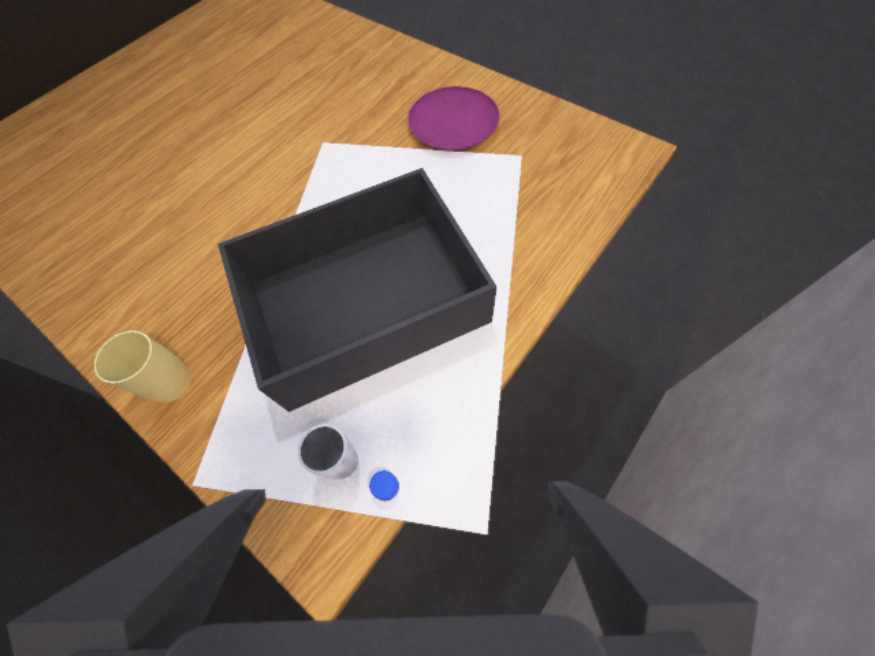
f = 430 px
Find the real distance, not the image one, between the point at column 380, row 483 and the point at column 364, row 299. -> 0.239 m.
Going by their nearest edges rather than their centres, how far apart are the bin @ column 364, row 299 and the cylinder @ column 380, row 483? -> 0.114 m.
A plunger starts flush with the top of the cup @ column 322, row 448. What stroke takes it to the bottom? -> 0.070 m.
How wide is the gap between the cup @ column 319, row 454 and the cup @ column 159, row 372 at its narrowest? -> 0.193 m.
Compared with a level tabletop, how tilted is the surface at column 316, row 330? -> 0 degrees.
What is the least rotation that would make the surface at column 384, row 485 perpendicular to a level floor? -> 90 degrees.
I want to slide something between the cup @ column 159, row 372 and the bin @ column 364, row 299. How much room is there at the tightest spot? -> 0.096 m.
